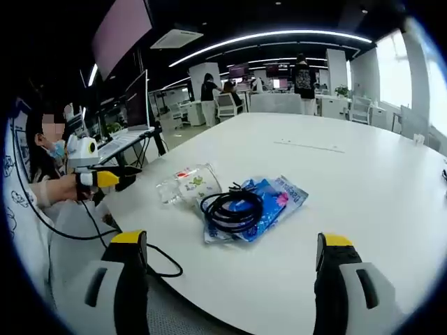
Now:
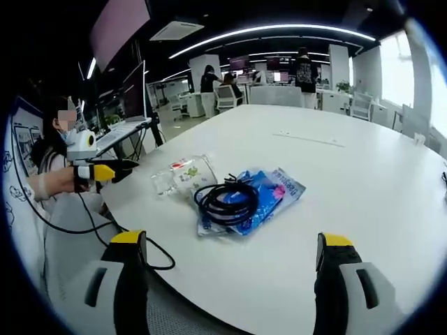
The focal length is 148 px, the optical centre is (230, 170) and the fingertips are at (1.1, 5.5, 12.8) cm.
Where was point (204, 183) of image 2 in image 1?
[209, 191]
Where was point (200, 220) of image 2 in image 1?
[206, 227]
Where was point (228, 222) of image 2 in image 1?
[234, 230]
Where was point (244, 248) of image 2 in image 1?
[250, 254]
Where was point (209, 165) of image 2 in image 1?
[213, 174]
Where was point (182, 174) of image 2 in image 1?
[187, 184]
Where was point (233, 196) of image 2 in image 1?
[238, 204]
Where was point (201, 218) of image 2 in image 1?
[207, 226]
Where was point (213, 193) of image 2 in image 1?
[218, 201]
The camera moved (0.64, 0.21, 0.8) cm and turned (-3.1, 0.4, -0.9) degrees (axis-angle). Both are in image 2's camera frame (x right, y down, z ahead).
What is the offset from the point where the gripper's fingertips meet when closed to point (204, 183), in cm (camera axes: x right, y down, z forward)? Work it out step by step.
Same point in image 1: (209, 191)
Lens distortion: small
Without the rotation = (209, 191) rotated by (3.1, -0.4, 0.9) degrees = (208, 183)
Disparity in x = 208 - 204 = 4 px, too small to triangulate
Depth ~ 30.4 cm
Right of the camera ~ -5.5 cm
Down from the camera ~ 2.7 cm
From the fingertips = (right, down, depth) - fingertips = (-5.5, 2.7, 30.4) - (1.1, 5.5, 12.8) = (-6.6, -2.8, 17.6) cm
Would the fingertips close on that exact spot? no
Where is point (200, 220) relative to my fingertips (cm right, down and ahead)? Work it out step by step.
Same point in image 1: (206, 227)
Lens distortion: small
Without the rotation = (206, 227) rotated by (3.1, -0.4, 0.9) degrees = (205, 218)
Disparity in x = 205 - 200 = 5 px, too small to triangulate
Depth ~ 24.0 cm
Right of the camera ~ -5.1 cm
Down from the camera ~ 8.6 cm
From the fingertips = (right, down, depth) - fingertips = (-5.1, 8.6, 24.0) - (1.1, 5.5, 12.8) = (-6.2, 3.1, 11.2) cm
Would the fingertips close on that exact spot? no
